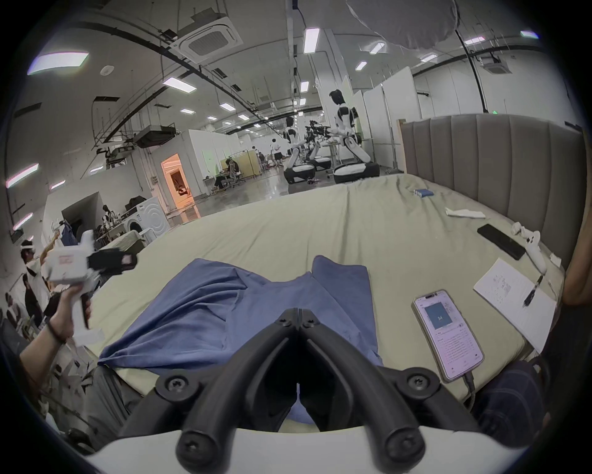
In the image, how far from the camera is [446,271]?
0.265m

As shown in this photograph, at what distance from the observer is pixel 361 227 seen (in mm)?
513

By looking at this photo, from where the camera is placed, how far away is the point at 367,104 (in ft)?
9.937

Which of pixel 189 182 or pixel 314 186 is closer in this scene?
pixel 314 186

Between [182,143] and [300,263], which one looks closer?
[300,263]

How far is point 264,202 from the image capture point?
1.093m

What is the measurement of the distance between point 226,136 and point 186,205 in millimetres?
3830

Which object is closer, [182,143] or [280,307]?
[280,307]

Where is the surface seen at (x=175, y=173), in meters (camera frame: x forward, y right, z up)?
(6.471, -5.516, 2.902)

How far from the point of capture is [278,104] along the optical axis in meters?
6.788

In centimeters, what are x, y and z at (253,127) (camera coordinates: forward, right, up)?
(699.6, -195.2, 509.7)

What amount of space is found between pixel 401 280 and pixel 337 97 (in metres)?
2.760

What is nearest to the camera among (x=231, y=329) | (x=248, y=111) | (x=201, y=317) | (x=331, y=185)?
(x=231, y=329)

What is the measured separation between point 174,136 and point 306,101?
19.981 feet

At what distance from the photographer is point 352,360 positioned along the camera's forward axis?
6.5 centimetres

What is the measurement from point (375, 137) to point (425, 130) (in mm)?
3433

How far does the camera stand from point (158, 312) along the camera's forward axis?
34.3 centimetres

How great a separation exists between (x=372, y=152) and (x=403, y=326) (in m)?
4.507

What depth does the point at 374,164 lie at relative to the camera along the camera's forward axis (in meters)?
2.310

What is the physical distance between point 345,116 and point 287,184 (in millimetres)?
2528

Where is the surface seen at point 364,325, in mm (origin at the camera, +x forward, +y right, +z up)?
(234, 104, -133)

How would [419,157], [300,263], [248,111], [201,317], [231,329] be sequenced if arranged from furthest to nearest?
[248,111] > [419,157] > [300,263] > [201,317] > [231,329]

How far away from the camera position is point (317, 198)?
0.886 meters
